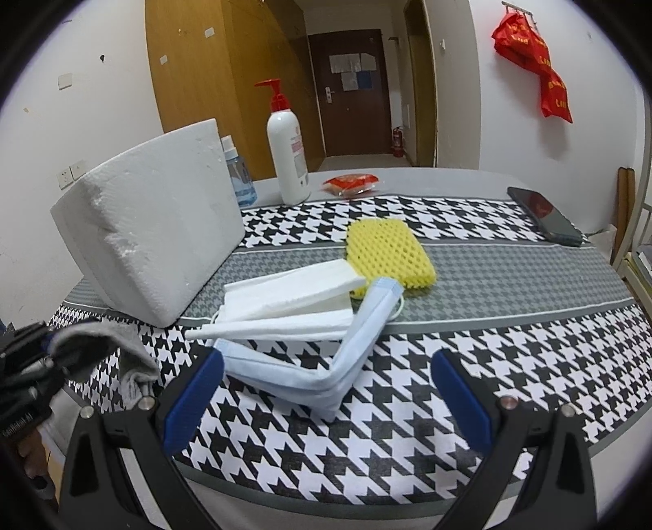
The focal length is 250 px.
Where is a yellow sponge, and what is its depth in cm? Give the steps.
Pixel: (381, 247)
Edges: (347, 260), (423, 248)
Size in the image = √((423 - 347)² + (260 - 248)²) = 77 px
True size ≈ 7.0 cm
Depth = focal length × true size / size in the image = 250 × 7.0 / 77 = 22.7 cm
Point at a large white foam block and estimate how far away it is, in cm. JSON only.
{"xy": [148, 225], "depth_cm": 16.6}
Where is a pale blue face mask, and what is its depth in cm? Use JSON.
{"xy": [320, 391], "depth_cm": 11.0}
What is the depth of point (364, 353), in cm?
12.3
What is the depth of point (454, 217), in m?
0.286
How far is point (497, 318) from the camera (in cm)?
16.3
